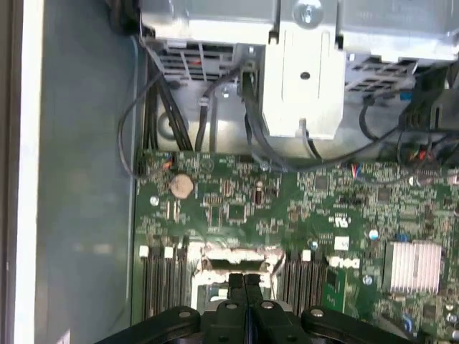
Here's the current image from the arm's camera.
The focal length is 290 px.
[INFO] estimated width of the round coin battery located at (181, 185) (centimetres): 2
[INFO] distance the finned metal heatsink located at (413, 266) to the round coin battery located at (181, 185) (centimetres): 22
